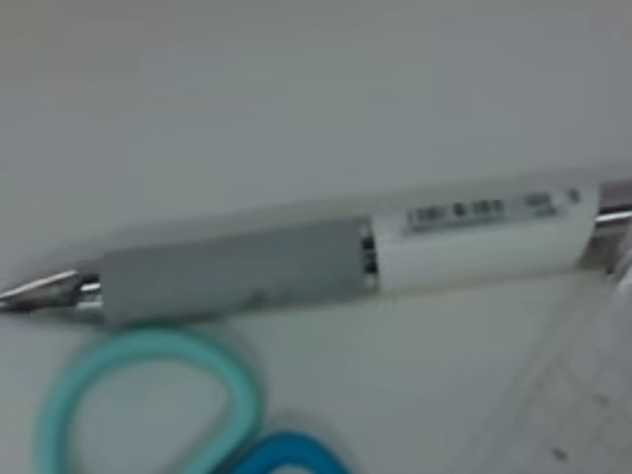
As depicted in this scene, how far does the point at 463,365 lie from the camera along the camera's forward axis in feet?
0.692

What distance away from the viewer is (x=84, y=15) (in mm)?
222

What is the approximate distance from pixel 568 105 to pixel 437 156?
0.071ft

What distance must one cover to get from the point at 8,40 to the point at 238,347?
0.060m

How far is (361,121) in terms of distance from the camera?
8.60 inches

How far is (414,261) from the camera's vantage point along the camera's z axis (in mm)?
206

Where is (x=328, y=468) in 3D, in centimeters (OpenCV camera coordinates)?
(0.2, 3.4, 20.5)

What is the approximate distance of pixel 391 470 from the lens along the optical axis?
208 mm

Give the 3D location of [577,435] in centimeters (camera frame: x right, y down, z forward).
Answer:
(3.9, 2.9, 20.7)

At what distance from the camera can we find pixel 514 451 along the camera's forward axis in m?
0.207

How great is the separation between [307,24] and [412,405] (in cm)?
6.2

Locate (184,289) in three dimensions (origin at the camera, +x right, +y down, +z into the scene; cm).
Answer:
(-1.9, 0.8, 20.6)

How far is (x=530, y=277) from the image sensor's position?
8.40 inches

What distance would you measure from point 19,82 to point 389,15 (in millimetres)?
58

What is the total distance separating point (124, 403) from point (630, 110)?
90mm

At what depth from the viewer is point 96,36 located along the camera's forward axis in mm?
221

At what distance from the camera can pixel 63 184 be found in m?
0.216
